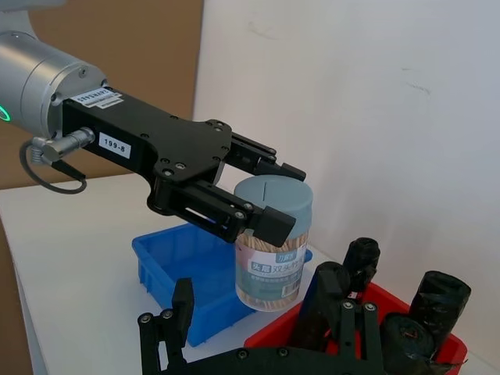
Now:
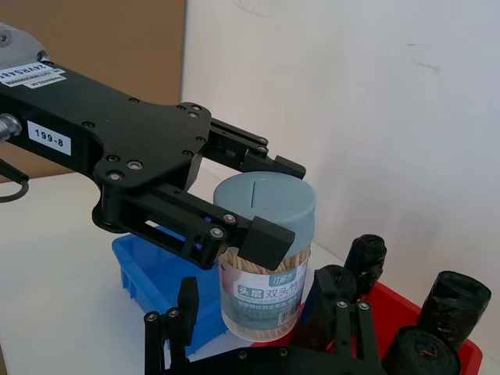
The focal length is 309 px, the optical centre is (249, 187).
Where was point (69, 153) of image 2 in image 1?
[128, 157]
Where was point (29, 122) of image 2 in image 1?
[101, 133]
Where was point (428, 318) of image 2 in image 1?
[415, 312]
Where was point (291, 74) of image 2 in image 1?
[297, 92]
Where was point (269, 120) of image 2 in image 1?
[276, 133]
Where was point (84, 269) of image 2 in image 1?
[105, 265]
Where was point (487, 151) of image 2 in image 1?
[472, 165]
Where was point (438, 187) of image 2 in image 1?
[430, 197]
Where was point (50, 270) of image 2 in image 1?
[74, 265]
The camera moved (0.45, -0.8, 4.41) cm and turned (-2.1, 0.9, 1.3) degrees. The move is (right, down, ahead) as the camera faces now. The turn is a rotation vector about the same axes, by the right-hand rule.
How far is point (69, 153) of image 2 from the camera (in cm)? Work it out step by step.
In image 1: (128, 157)
Lens distortion: small
Corrected for the turn = (128, 157) rotated by (2.1, -0.9, -1.3) degrees = (121, 148)
Shift in x = 121 - 69 = 52 px
Pixels from centre = 121 - 249 = -128 px
Depth = (focal length · move right - pixels from centre · move ahead) / shift = (309 · 0.45 - (-128) · 4.41) / 52 = (139.05 - (-564.48)) / 52 = 703.53 / 52 = 13.5 cm
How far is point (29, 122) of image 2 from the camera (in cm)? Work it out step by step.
In image 1: (101, 133)
Lens distortion: small
Corrected for the turn = (101, 133) rotated by (2.1, -0.9, -1.3) degrees = (93, 124)
Shift in x = 93 - 29 = 64 px
Pixels from centre = 93 - 249 = -156 px
Depth = (focal length · move right - pixels from centre · move ahead) / shift = (309 · 0.45 - (-156) · 4.41) / 64 = (139.05 - (-687.96)) / 64 = 827.01 / 64 = 12.9 cm
